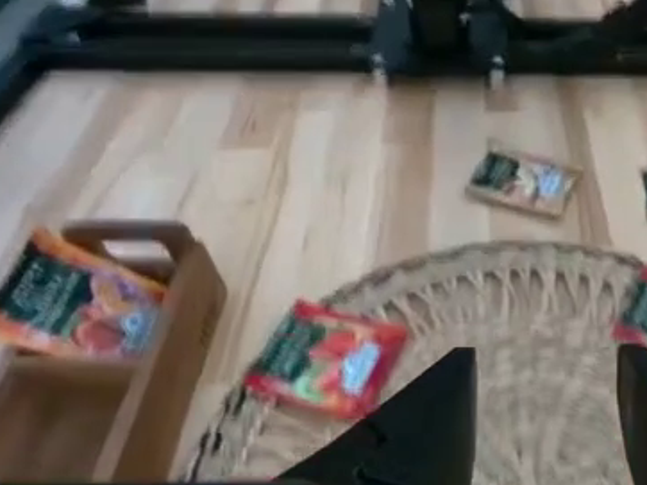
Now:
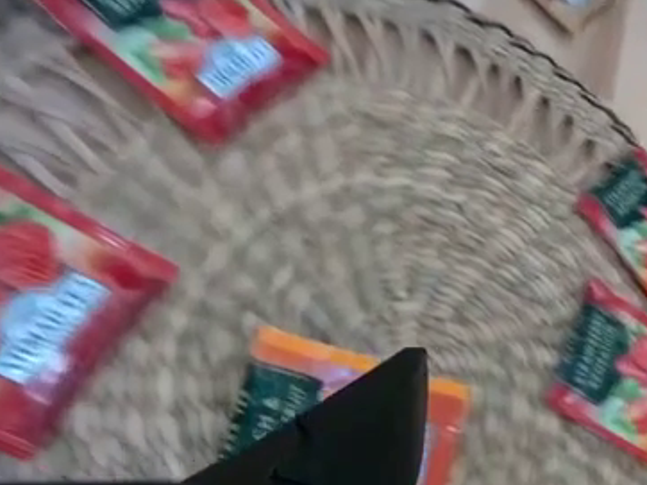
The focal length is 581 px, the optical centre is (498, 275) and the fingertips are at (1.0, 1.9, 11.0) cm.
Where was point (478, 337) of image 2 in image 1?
[581, 465]
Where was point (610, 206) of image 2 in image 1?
[640, 323]
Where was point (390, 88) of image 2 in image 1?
[453, 327]
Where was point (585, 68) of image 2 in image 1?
[580, 233]
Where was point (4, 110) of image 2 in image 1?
[254, 457]
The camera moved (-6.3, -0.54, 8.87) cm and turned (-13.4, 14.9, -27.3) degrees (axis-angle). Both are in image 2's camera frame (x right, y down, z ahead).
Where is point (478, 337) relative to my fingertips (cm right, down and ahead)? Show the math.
Same point in image 1: (581, 465)
Lens distortion: small
With the camera's turn undone = (581, 465) rotated by (13.4, -14.9, 27.3) degrees = (372, 310)
Parallax in x = 372 - 478 = -106 px
Pixels from centre = 372 - 498 = -126 px
Depth = (focal length · move right - pixels from centre · move ahead) / parallax = (581 · (-6.3) - (-126) · 8.87) / (-106) = (-3660.3 - (-1117.62)) / (-106) = -2542.68 / (-106) = 24.0 cm
Right of the camera = (x - centre x) · depth / focal length = (478 - 498) · 24.0 / 581 = -0.8 cm
Down from the camera = (y - centre y) · depth / focal length = (337 - 275) · 24.0 / 581 = 2.6 cm
Offset = (right, down, depth) - fingertips = (-0.8, 2.6, 24.0) - (1.0, 1.9, 11.0) = (-1.8, 0.7, 13.0) cm
Between the fingers? no
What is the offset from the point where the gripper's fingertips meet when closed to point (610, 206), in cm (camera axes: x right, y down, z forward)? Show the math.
Same point in image 1: (640, 323)
Lens distortion: small
With the camera's turn undone = (640, 323) rotated by (13.4, -14.9, 27.3) degrees = (486, 215)
Parallax in x = 486 - 610 = -124 px
Pixels from centre = 486 - 498 = -12 px
Depth = (focal length · move right - pixels from centre · move ahead) / parallax = (581 · (-6.3) - (-12) · 8.87) / (-124) = (-3660.3 - (-106.44)) / (-124) = -3553.86 / (-124) = 28.7 cm
Right of the camera = (x - centre x) · depth / focal length = (610 - 498) · 28.7 / 581 = 5.5 cm
Down from the camera = (y - centre y) · depth / focal length = (206 - 275) · 28.7 / 581 = -3.4 cm
Offset = (right, down, depth) - fingertips = (5.5, -3.4, 28.7) - (1.0, 1.9, 11.0) = (4.5, -5.3, 17.7) cm
Between the fingers? no
